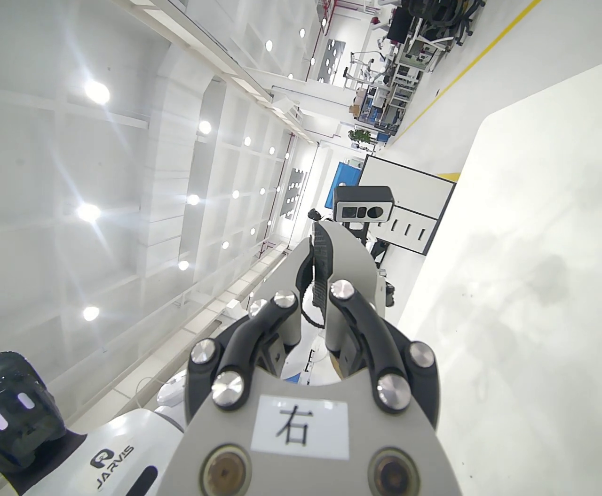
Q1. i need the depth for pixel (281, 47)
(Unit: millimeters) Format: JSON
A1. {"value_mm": 4695}

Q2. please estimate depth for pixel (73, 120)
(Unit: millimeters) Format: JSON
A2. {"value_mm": 2124}

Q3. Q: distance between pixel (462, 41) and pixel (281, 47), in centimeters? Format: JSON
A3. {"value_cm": 355.2}

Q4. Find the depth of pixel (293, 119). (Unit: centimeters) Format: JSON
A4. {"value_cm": 561.7}

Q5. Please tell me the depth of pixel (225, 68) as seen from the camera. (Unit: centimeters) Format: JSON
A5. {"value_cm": 329.7}

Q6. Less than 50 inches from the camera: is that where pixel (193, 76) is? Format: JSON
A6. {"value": false}

